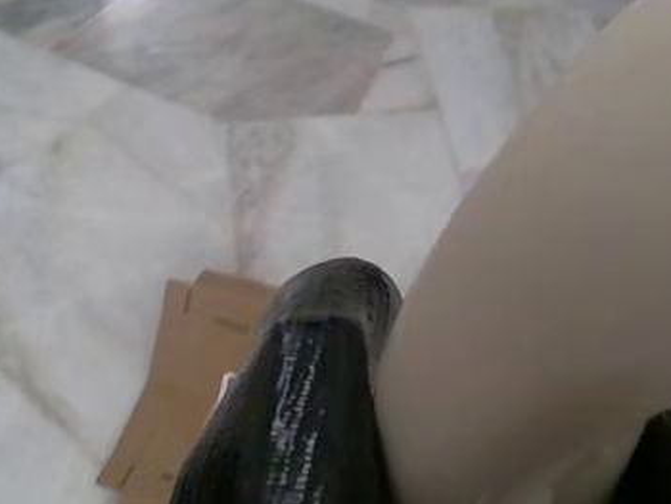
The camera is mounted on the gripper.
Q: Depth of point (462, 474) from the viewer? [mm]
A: Looks like 61 mm.
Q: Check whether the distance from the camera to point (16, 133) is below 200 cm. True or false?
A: True.
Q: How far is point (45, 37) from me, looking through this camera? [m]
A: Roughly 1.159 m from the viewpoint.
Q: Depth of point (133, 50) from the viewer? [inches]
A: It's 45.4 in away.
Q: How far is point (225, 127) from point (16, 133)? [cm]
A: Approximately 28.0 cm.
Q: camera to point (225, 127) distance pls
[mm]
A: About 1076 mm.
